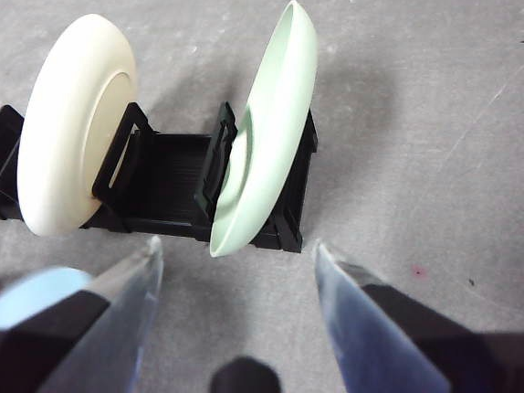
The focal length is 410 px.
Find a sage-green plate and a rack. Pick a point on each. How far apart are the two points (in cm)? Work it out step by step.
Sage-green plate: at (273, 129), depth ≈ 22.6 cm
Rack: at (160, 184), depth ≈ 43.6 cm
Difference across the image ≈ 10.9 cm
Depth difference = 43.6 - 22.6 = 21.0 cm
Straight-line distance = √(difference across the image² + depth difference²) = √(10.9² + 21.0²) = 23.7 cm
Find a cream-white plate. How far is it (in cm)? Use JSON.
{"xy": [78, 129], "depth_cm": 29.8}
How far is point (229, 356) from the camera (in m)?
0.330
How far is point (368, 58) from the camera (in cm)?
44.6
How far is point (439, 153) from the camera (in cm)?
36.7
